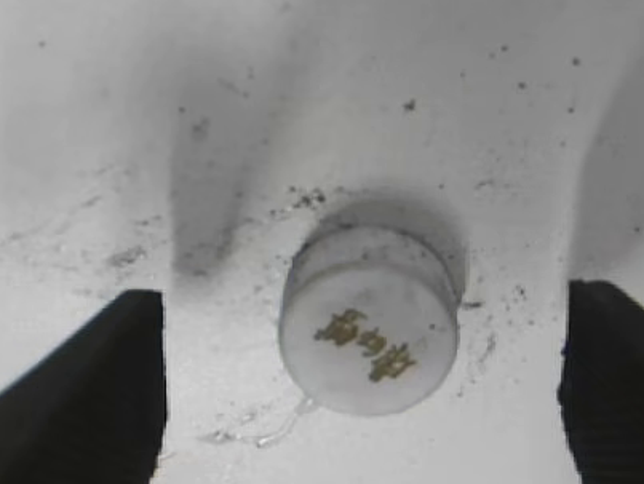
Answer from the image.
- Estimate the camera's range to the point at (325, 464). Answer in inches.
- Its depth is about 6 inches.
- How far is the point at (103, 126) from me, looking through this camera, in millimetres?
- The depth is 121 millimetres.
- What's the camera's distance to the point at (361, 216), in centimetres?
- The depth is 12 centimetres.
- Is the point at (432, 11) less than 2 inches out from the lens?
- No
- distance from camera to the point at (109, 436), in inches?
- I'd estimate 4 inches.
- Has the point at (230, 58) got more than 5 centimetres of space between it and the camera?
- Yes
